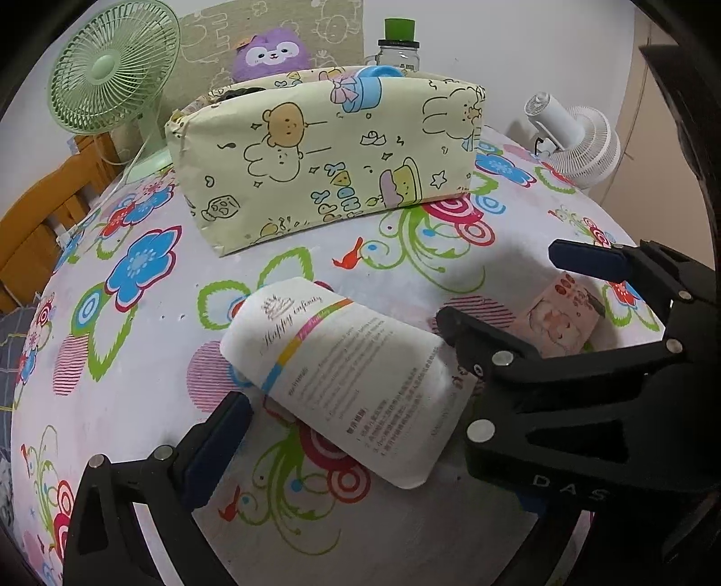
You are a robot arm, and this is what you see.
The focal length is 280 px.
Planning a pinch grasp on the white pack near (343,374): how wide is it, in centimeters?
5.9 centimeters
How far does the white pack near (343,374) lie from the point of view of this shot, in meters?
0.109 meters
